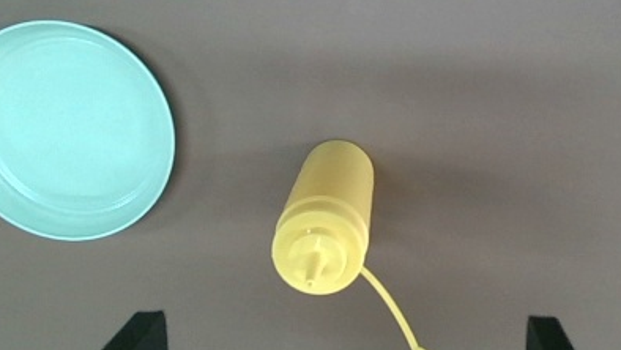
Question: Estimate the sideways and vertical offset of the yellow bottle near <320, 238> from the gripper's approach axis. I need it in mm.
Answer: Shift 34mm left and 52mm down.

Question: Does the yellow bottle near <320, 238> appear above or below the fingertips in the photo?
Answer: The yellow bottle near <320, 238> appears above the fingertips in the photo.

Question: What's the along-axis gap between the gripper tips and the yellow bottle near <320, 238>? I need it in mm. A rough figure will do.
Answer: That'd be 226mm.

